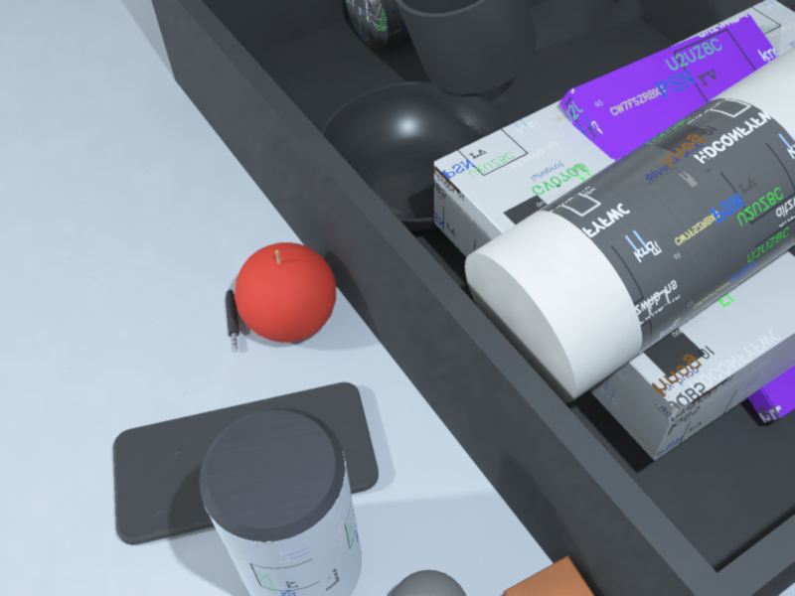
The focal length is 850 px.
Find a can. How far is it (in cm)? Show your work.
Position in the image: (283, 505)
Edges: (211, 519), (350, 494)
Apparent size = √((350 − 211)² + (519 − 494)²) = 141 px
Real size ≈ 6.3 cm
Depth = focal length × real size ÷ apparent size = 850 × 6.3 ÷ 141 = 38.0 cm
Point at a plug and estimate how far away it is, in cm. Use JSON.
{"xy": [232, 318], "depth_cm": 57.6}
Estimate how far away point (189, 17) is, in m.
0.606
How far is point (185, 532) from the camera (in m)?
0.489
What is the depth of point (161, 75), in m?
0.751
